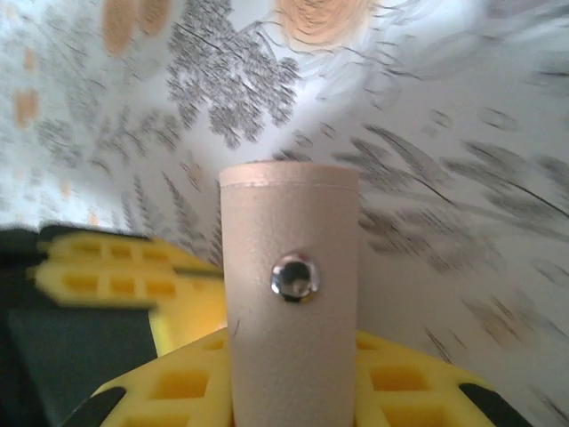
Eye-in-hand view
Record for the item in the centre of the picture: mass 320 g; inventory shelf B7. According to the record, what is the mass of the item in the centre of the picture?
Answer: 320 g
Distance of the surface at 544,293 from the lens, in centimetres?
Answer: about 7.7 cm
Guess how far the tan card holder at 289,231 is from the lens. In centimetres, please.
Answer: about 4.9 cm
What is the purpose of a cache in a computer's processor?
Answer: A processor cache stores frequently used data close to the processor so that it can be accessed more quickly than from main memory.
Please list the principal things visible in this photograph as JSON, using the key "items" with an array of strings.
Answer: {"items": ["tan leather-like item with a metal stud", "yellow and black gripper fingers", "white surface with a botanical pattern"]}
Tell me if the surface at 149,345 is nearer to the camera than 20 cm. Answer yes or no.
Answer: yes
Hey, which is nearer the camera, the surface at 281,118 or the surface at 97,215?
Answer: the surface at 281,118
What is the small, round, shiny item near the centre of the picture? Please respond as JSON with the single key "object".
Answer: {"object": "metal stud or snap"}
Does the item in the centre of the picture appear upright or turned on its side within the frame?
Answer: The item appears upright within the frame.
